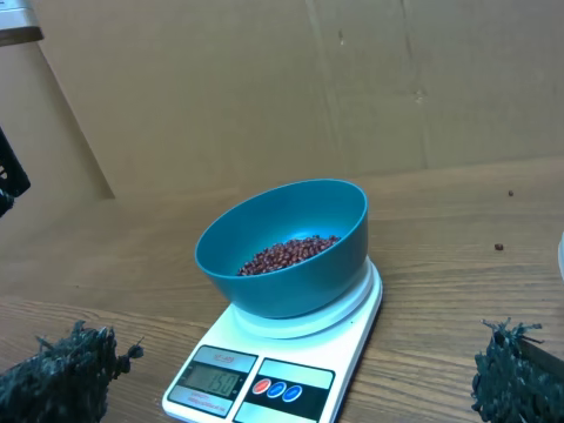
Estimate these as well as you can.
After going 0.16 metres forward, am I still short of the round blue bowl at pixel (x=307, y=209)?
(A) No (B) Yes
B
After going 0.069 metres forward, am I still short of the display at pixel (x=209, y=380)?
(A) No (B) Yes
B
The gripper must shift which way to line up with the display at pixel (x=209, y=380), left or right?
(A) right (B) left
B
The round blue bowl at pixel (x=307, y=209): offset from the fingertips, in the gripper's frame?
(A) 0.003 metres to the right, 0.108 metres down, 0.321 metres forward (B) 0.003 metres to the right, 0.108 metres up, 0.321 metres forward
A
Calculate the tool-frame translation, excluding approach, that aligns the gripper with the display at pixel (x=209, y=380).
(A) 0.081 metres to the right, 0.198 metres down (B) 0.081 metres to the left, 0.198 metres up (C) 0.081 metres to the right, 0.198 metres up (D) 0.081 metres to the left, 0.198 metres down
D
